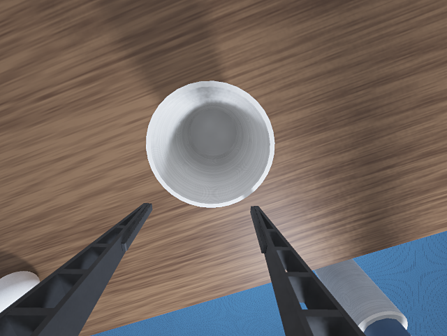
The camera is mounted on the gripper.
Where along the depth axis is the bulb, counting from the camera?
22.9 centimeters
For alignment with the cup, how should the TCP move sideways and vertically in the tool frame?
Right by 0.2 centimeters and up by 2.4 centimeters
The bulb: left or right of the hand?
Left
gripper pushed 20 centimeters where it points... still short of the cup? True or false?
False
